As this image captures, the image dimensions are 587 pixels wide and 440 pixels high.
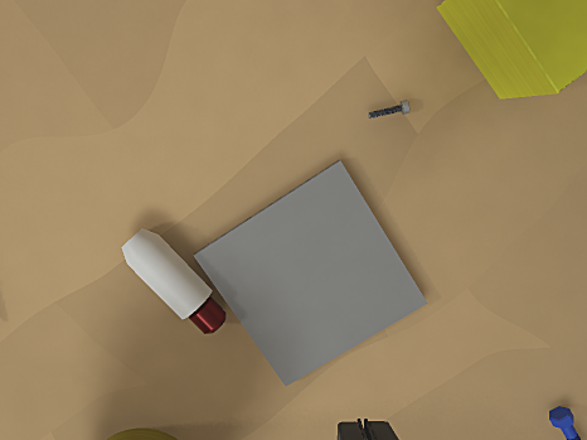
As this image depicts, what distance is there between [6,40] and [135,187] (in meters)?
0.080

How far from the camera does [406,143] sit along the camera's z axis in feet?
0.777

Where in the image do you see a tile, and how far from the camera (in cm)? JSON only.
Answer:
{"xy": [311, 274], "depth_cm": 23.9}

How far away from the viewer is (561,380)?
261mm

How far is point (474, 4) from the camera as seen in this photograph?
197 millimetres

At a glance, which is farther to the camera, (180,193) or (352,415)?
(352,415)

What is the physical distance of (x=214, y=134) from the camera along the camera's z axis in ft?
0.760

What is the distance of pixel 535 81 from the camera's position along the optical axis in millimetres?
197

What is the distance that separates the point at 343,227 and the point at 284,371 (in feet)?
0.244

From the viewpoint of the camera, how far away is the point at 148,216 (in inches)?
9.32

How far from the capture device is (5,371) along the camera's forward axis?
9.71 inches

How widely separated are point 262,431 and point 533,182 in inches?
6.85

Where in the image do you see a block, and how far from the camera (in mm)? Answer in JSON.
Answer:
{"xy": [552, 14], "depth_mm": 184}

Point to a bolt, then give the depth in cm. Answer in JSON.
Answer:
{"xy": [391, 110], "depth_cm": 23.0}

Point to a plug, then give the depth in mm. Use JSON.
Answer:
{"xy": [173, 280], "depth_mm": 224}

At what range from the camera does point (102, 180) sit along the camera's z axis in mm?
233

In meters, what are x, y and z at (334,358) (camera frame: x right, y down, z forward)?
(0.020, 0.067, 0.254)

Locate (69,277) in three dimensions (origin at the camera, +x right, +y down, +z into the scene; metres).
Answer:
(-0.105, 0.027, 0.240)
